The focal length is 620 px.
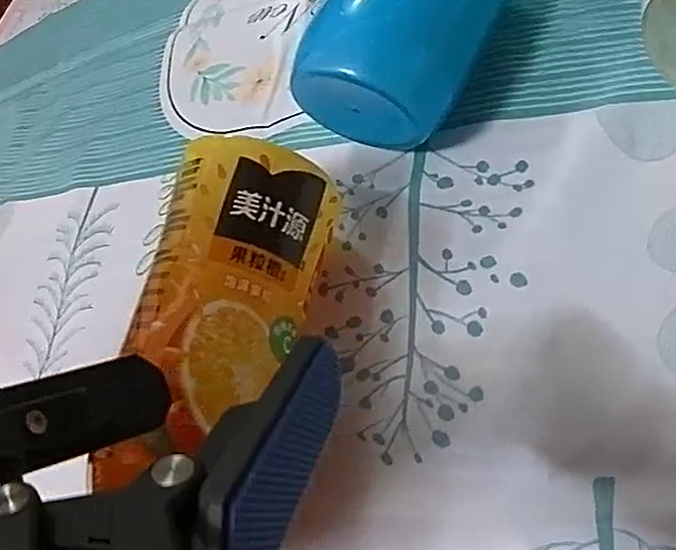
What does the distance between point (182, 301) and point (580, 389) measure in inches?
4.71

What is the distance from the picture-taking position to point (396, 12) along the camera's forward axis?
200mm

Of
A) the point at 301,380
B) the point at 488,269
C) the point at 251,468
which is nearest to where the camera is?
the point at 251,468

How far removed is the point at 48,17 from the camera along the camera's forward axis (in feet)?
1.812

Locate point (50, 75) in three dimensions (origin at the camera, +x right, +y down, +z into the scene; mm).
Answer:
(-256, -152, 469)

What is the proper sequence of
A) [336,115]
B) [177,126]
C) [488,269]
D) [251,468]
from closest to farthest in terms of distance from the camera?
[251,468] < [488,269] < [336,115] < [177,126]

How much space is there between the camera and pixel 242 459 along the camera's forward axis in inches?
3.67

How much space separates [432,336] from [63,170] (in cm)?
29.1

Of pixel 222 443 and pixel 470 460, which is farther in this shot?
pixel 470 460

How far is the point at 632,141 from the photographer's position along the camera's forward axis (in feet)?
0.631

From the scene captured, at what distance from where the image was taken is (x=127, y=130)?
1.168 ft

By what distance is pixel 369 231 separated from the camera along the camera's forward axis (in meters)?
0.233

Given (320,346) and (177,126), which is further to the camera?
(177,126)

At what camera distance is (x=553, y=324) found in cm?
18.3

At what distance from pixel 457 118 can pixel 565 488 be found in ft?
0.474

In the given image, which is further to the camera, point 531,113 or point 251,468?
point 531,113

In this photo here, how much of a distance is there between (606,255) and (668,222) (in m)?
0.023

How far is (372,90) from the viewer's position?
19.9cm

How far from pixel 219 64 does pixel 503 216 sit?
0.682ft

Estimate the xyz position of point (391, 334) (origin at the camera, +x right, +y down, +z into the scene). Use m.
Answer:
(0.018, 0.020, 0.211)

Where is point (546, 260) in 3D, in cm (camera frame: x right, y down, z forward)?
(6.7, -0.4, 19.2)

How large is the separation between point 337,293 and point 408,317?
0.032 meters

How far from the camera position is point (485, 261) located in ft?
0.667
